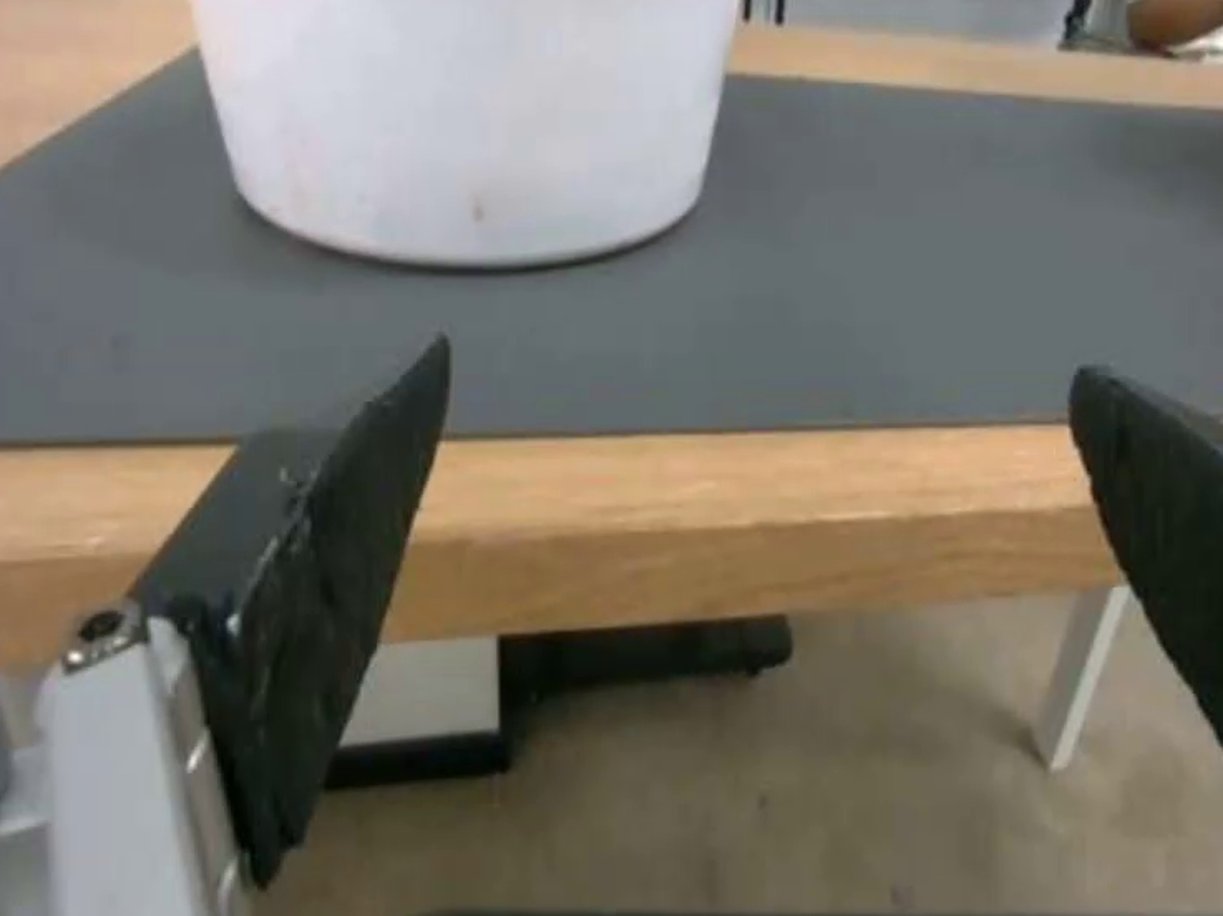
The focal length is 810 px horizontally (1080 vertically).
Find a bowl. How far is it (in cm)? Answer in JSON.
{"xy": [457, 55], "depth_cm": 25.1}
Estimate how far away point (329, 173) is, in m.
0.270
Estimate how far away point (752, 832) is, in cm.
108.4
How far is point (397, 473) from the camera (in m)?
0.111
